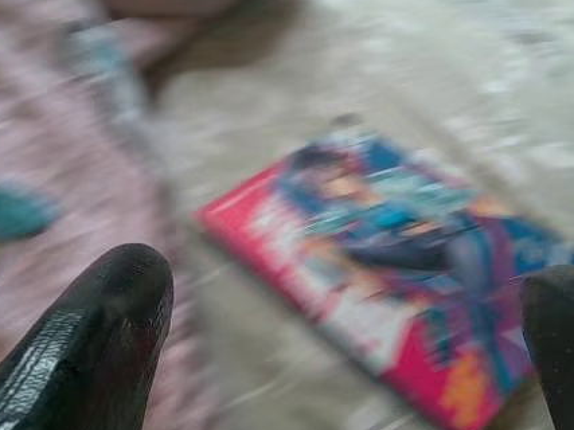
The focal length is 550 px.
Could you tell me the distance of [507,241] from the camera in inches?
12.88

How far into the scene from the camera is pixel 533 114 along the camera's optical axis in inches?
17.19

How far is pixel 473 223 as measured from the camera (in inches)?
13.36

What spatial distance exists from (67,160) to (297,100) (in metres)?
0.192

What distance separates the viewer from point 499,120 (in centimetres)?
43.0

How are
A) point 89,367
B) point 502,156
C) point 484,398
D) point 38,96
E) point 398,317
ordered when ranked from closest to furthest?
1. point 89,367
2. point 484,398
3. point 398,317
4. point 38,96
5. point 502,156

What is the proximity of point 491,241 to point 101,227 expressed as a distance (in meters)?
0.229

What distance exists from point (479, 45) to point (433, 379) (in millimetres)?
359

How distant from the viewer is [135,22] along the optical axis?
1.462ft

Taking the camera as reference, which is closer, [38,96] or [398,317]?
[398,317]

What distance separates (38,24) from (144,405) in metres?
0.342

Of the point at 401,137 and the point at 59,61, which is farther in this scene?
the point at 401,137

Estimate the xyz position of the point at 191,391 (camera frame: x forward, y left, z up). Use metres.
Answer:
(0.234, 0.042, -0.078)

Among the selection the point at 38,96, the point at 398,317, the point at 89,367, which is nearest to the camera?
the point at 89,367

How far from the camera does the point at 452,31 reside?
52.4 centimetres

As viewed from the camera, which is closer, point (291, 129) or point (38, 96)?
point (38, 96)

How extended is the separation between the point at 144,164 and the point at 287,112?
0.151 m

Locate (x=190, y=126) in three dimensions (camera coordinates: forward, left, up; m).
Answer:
(0.408, 0.072, 0.065)

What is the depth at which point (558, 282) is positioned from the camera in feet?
0.291

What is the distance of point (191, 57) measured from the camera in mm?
471

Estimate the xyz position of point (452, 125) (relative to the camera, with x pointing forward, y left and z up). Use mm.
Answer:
(424, -130, 70)

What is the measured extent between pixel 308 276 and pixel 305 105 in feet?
0.575

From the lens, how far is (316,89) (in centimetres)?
45.0
